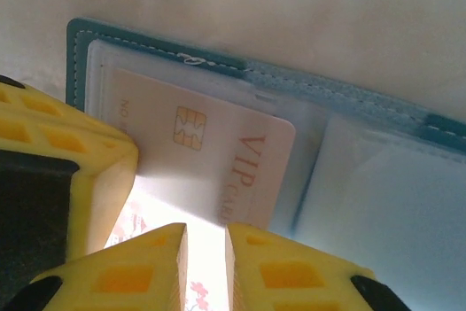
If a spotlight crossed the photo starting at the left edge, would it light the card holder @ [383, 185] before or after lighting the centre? after
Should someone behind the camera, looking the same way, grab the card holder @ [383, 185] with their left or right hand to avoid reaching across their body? right
